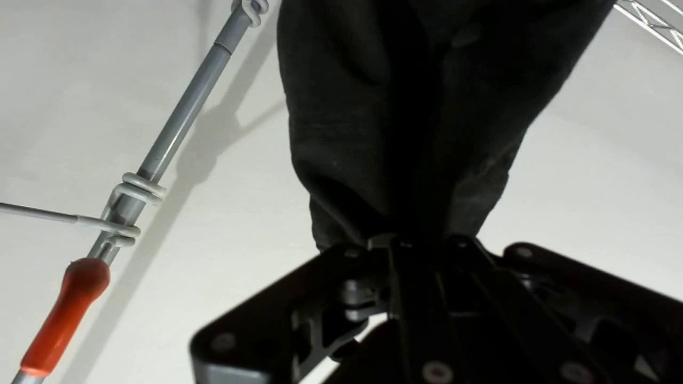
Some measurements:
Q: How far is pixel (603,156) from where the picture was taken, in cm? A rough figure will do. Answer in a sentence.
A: The depth at pixel (603,156) is 74 cm.
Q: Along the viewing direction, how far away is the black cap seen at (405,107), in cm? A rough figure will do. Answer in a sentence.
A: The depth of the black cap seen at (405,107) is 16 cm.
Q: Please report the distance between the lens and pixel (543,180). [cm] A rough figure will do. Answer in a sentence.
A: The distance between the lens and pixel (543,180) is 72 cm.
